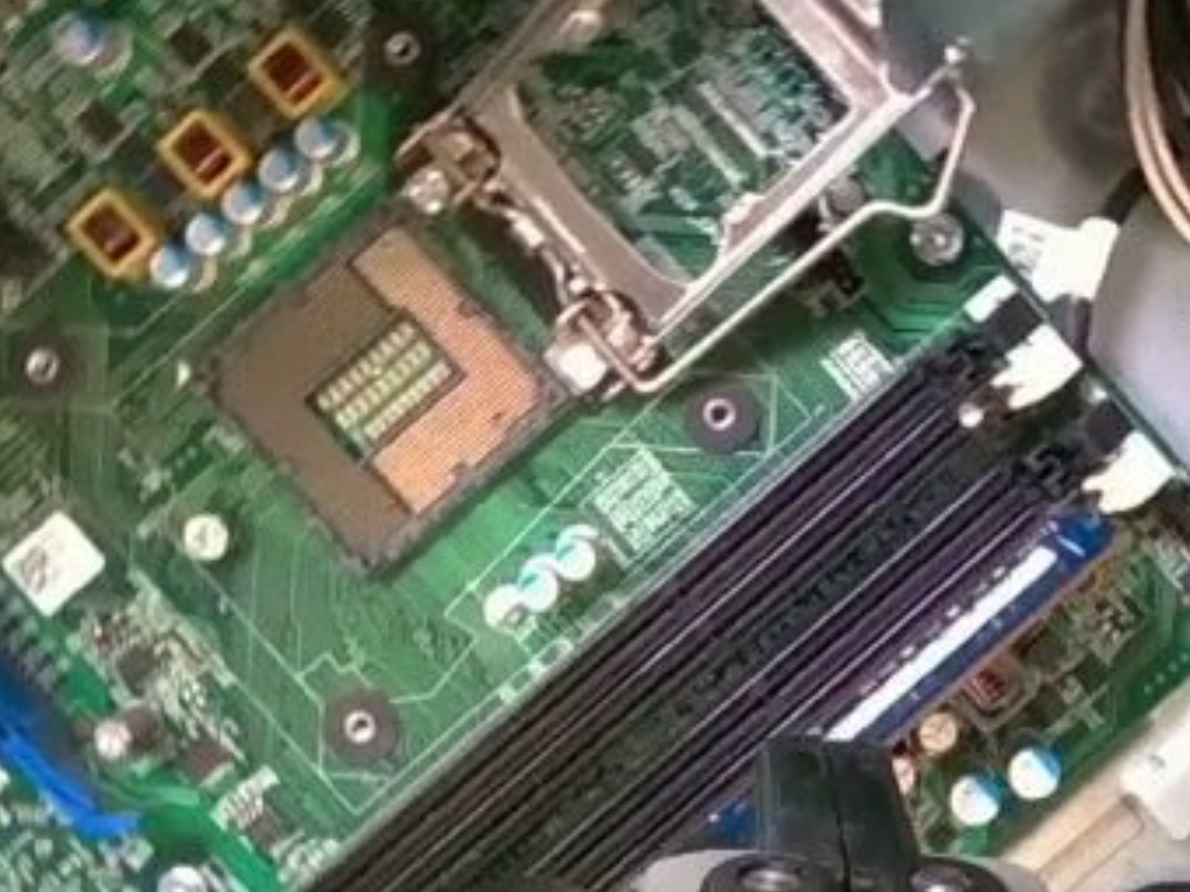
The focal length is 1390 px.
Compared with the green motherboard at pixel column 29, row 208, is the square CPU socket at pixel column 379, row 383 down or up in the picture?
Answer:
down
which way does the square CPU socket need to move to get to the green motherboard at pixel column 29, row 208? left or right?
Answer:
left
Is the square CPU socket narrow enough for a 100 millimeters grip? (Y/N)
Answer:
Y
